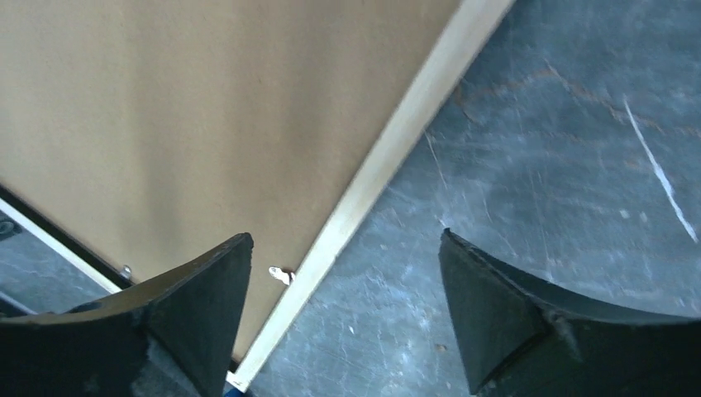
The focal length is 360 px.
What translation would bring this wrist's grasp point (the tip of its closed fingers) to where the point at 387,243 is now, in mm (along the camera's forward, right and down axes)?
(55, 24, 8)

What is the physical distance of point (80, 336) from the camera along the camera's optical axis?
5.5 cm

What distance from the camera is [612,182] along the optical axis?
0.151 m

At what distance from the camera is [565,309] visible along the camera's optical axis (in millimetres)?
69

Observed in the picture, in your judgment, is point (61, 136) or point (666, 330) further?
point (61, 136)

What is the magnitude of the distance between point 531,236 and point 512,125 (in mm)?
56

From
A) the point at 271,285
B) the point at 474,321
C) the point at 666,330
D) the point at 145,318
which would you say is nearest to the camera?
the point at 666,330

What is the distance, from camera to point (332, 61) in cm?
16.7

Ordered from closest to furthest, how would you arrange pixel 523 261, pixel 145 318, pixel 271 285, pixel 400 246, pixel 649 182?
pixel 145 318 → pixel 649 182 → pixel 523 261 → pixel 400 246 → pixel 271 285

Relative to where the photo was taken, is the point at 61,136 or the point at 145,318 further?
the point at 61,136

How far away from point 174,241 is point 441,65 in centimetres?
21.7

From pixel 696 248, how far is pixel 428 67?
13.7 centimetres

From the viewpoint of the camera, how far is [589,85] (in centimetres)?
14.0

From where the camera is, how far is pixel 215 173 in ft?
0.706

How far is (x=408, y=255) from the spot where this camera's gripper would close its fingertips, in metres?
0.066

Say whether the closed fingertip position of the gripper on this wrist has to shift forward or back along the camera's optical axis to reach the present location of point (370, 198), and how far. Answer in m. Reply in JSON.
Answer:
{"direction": "forward", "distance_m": 0.026}

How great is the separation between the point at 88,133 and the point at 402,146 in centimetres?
21.9

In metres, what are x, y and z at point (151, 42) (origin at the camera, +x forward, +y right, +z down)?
(0.194, -0.108, -0.086)

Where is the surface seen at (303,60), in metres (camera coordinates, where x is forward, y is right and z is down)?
(0.171, -0.021, -0.067)

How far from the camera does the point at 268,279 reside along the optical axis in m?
0.238

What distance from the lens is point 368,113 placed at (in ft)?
0.557

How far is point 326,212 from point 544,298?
0.134 m

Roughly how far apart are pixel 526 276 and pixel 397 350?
0.163 meters

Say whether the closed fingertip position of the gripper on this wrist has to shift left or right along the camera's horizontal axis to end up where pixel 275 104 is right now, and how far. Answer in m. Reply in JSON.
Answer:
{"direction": "left", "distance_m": 0.036}

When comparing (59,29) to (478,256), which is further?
(59,29)

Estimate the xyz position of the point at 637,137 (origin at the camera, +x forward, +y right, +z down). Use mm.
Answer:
(141, 115, -25)

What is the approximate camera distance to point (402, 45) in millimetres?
152
